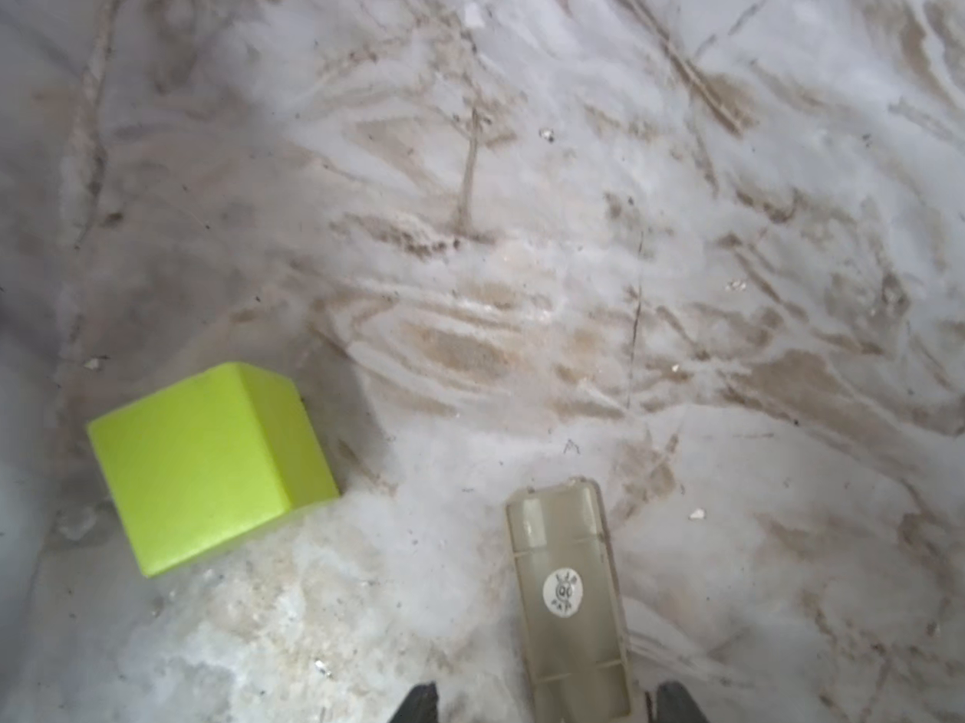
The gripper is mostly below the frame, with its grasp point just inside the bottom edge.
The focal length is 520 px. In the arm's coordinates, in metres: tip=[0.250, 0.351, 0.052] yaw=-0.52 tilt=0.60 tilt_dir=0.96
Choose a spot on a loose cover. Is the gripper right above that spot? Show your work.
Loose cover: pixel (568, 606)
Where the gripper would land: (532, 650)
Offset right in the picture ~ 0.009 m
Offset up in the picture ~ 0.010 m
Picture right, in the arm's axes = (cos(yaw), sin(yaw)) = (cos(-0.52), sin(-0.52)) = (0.868, -0.497)
Picture up, in the arm's axes = (-sin(yaw), cos(yaw)) = (0.497, 0.868)
Move = offset right * picture right + offset up * picture up = 0.009 * (0.868, -0.497) + 0.010 * (0.497, 0.868) = (0.013, 0.004) m
Target = tip + move = (0.250, 0.351) + (0.013, 0.004) = (0.263, 0.355) m
Distance to move = sqrt(0.013**2 + 0.004**2) = 0.014 m
Lined up (within 0.02 m)? 0.014 < 0.02, so yes
